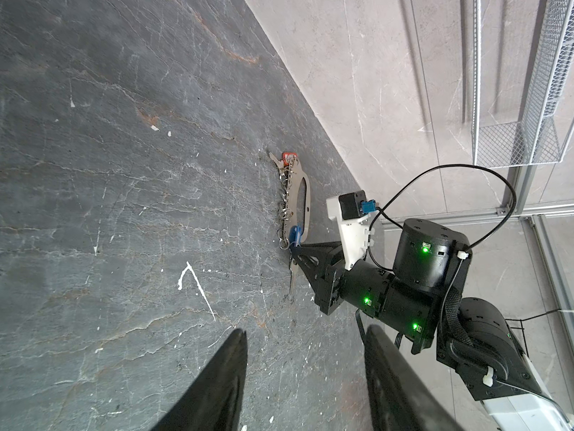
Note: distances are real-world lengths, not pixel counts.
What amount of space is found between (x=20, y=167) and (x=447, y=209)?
3.248 feet

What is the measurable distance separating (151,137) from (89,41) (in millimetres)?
79

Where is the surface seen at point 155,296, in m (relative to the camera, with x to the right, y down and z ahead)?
(-0.115, 0.067, 0.229)

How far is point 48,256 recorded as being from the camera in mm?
178

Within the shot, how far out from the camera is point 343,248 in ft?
1.014

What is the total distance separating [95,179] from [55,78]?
71mm

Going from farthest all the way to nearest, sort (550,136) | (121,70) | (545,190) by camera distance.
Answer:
(545,190) → (550,136) → (121,70)

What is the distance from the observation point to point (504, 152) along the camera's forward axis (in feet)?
1.433

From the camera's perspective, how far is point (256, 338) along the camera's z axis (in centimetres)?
32.2

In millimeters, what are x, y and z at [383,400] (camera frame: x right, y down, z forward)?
(29, 51, 72)

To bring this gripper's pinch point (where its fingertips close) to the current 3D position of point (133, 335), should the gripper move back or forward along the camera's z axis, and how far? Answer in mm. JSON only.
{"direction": "forward", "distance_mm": 117}

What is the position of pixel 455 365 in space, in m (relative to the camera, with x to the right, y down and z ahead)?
(0.170, 0.141, 0.234)

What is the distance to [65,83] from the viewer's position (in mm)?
191

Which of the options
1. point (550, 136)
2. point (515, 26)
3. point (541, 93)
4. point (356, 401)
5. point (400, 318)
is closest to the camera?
point (400, 318)

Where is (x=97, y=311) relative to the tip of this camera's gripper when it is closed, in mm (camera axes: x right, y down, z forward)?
(-148, 20, 100)

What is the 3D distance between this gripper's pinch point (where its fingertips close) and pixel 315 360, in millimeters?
384

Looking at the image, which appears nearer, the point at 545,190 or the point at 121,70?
the point at 121,70

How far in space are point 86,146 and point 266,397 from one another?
0.326 m

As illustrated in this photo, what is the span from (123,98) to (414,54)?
45.5 centimetres

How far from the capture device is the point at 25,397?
16.6cm

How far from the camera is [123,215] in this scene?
21.4 cm

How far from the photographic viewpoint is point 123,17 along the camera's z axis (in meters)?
0.227

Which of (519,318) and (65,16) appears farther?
(519,318)

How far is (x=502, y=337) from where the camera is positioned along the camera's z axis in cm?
21.9

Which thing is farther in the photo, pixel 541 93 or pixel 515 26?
pixel 541 93

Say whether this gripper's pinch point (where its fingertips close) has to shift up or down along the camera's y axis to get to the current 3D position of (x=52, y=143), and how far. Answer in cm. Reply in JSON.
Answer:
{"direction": "up", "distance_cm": 9.4}

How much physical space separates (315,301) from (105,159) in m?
0.264
